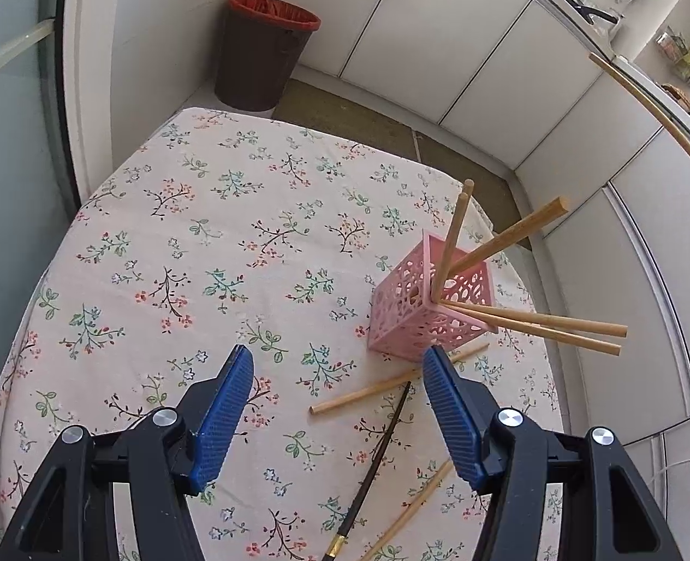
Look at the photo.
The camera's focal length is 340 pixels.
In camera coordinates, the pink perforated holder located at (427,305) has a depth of 24 cm.
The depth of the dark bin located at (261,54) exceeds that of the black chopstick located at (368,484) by 44 cm.
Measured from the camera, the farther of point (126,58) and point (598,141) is point (598,141).
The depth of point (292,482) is 22 cm.
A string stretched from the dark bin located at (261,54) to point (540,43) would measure 89 cm.
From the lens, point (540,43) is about 76 cm away.
